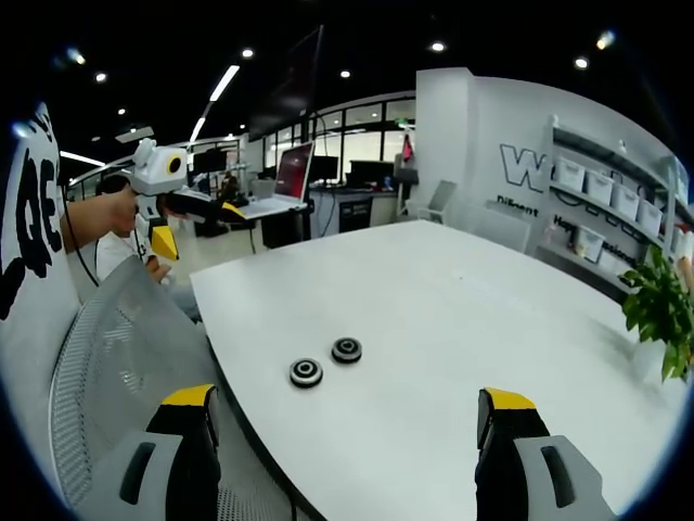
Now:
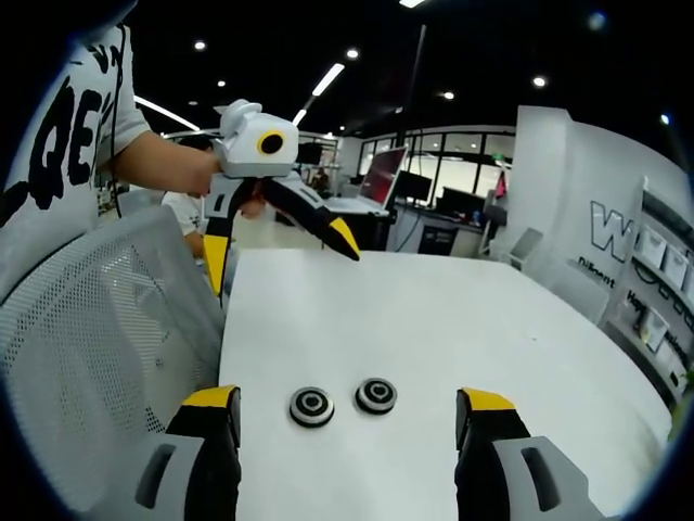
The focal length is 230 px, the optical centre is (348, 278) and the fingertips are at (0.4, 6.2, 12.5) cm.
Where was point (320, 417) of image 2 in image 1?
[314, 377]
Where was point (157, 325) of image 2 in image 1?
[161, 360]
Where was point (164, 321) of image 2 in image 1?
[164, 356]
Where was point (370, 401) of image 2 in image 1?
[343, 354]
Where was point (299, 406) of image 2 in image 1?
[297, 373]
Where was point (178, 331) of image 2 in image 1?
[176, 361]
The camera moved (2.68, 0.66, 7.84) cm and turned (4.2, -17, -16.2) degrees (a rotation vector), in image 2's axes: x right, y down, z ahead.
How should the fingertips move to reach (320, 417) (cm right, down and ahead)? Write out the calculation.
Match in image 1: (314, 377)
Lens distortion: too large to triangulate
Depth: about 18.3 cm
Right of the camera: about -2.6 cm
Down from the camera: about 12.8 cm
From the fingertips = (right, down, depth) - fingertips = (-2.6, 12.8, 18.3) - (0.4, 6.2, 12.5) = (-3.0, 6.6, 5.8) cm
Between the fingers? no
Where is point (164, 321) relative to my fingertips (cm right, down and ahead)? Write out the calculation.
Match in image 1: (164, 356)
Lens distortion: significant, but it mostly cancels in the depth
With the camera's turn undone = (164, 356) rotated by (-4.2, 17, 16.2) degrees = (241, 322)
Disparity in x = 241 - 164 = 77 px
Pixels from centre = 241 - 348 = -107 px
Depth = (focal length * move right - pixels from centre * move ahead) / disparity = (230 * 2.68 - (-107) * 7.84) / 77 = (616.4 - (-838.88)) / 77 = 1455.28 / 77 = 18.9 cm
Right of the camera: about -20.2 cm
Down from the camera: about 4.7 cm
From the fingertips = (right, down, depth) - fingertips = (-20.2, 4.7, 18.9) - (0.4, 6.2, 12.5) = (-20.6, -1.5, 6.4) cm
Between the fingers? no
